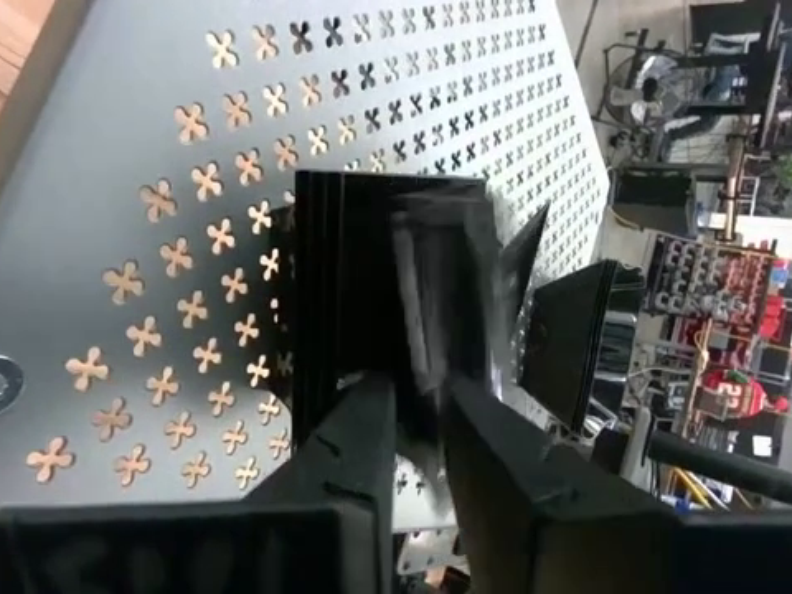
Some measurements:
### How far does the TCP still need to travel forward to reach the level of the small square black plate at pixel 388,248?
0.5 inches

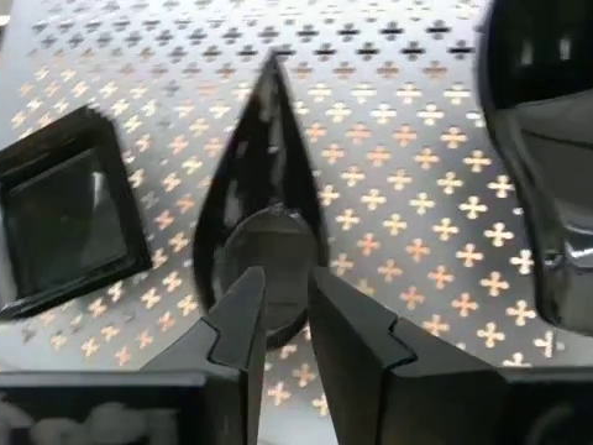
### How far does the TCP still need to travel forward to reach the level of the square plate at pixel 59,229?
1.8 inches

